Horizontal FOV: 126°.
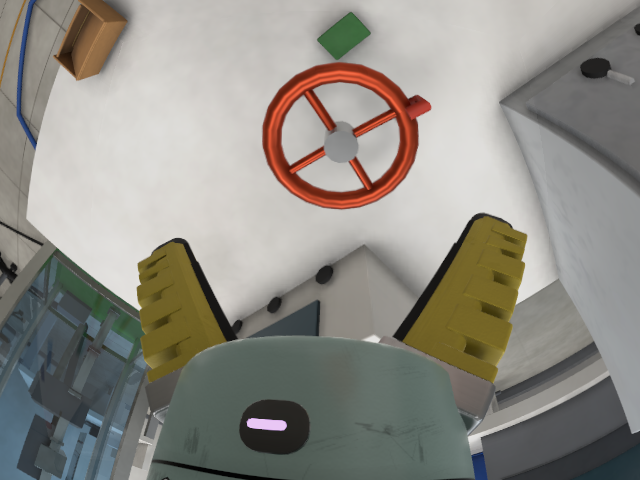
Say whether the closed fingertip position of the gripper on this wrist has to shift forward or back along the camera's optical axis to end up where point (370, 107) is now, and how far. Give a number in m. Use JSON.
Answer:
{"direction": "forward", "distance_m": 0.170}

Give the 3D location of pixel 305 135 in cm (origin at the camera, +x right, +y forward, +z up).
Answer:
(-1.6, 31.2, 11.7)

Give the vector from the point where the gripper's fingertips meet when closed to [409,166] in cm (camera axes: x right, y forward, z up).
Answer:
(6.9, 10.5, 6.6)

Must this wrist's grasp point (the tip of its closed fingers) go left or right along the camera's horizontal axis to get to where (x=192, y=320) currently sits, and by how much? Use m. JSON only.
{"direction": "left", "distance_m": 0.038}

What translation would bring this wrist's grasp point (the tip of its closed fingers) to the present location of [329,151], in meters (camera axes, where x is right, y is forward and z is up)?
(0.005, 0.093, 0.073)

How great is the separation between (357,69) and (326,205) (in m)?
0.115

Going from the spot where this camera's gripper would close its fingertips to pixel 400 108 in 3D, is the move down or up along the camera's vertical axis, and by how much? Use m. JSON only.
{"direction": "up", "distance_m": 0.103}

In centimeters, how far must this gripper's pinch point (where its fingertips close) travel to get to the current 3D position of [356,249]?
29.4

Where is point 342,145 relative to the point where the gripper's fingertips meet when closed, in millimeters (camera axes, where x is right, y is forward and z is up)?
(14, 90, 76)

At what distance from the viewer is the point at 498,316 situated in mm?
64

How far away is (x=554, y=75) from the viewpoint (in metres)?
0.213

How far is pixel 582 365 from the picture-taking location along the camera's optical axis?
227.6 centimetres

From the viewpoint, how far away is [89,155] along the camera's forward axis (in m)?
0.321

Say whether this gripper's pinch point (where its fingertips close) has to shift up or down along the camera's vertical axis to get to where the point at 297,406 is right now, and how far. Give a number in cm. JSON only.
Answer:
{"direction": "down", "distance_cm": 1.6}

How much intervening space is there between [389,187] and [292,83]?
0.113 m

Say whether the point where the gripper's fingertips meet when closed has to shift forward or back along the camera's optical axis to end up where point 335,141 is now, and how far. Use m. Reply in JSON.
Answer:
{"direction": "forward", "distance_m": 0.088}

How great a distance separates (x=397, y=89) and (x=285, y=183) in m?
0.116

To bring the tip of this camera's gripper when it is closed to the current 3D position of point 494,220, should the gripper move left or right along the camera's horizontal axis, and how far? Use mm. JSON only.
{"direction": "right", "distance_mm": 62}

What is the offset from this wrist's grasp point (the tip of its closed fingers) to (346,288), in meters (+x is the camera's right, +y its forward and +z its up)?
(0.031, 0.251, -0.056)

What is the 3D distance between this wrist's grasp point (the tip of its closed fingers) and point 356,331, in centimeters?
21.5
